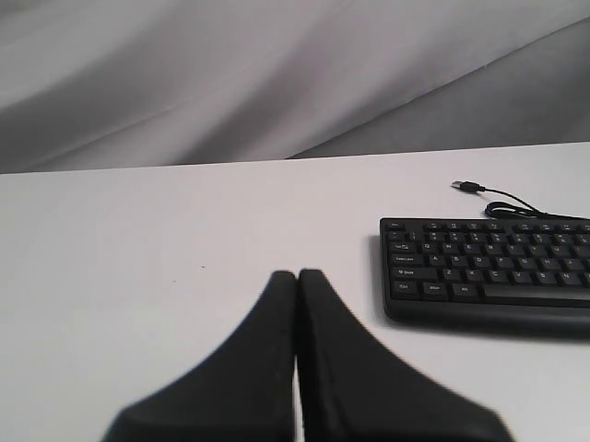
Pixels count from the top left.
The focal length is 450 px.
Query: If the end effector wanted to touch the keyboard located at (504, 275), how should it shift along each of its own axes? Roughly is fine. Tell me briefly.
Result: Go 17 cm right, 12 cm down and 23 cm forward.
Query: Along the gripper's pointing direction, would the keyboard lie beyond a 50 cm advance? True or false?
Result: False
